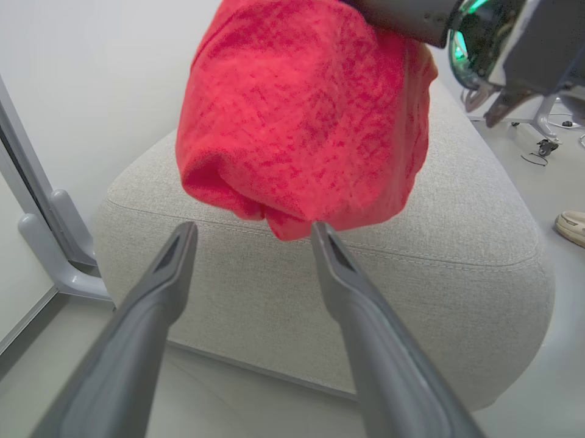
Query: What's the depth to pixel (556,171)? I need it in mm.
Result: Around 1168 millimeters.
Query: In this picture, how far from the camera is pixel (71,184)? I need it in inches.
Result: Around 23.0 inches.
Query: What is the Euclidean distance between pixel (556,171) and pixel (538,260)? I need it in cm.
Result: Around 117.2 centimeters.
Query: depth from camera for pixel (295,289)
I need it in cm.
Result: Around 31.4 centimeters.
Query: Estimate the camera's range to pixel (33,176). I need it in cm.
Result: Around 49.9 centimeters.
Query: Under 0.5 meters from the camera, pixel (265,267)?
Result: Yep.
